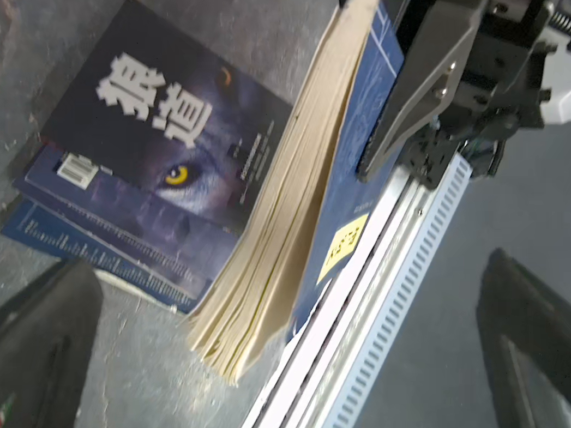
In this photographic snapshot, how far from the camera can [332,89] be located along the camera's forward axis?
13.3cm

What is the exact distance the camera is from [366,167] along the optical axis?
0.524ft

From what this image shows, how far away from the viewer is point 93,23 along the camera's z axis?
1.238ft

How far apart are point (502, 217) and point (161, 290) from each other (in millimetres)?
501

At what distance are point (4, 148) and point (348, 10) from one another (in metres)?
0.34

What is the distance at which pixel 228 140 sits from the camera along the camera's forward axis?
1.173ft

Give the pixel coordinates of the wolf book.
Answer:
[168, 118]

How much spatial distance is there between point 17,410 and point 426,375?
50.6 cm

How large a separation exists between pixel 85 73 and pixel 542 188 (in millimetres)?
681

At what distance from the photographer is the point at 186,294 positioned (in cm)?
35.1

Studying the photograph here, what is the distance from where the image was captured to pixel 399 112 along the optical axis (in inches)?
6.17

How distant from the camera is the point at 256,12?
418 mm

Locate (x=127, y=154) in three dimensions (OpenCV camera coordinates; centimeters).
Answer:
(-14.0, -5.1, 32.0)

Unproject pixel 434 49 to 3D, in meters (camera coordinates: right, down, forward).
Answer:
(0.064, -0.067, 0.152)

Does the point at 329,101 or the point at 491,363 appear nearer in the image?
the point at 491,363

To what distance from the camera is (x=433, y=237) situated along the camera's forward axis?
20.08 inches

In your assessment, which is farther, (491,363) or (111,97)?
(111,97)

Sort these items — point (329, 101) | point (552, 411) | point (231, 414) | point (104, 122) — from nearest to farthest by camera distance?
point (552, 411)
point (329, 101)
point (104, 122)
point (231, 414)
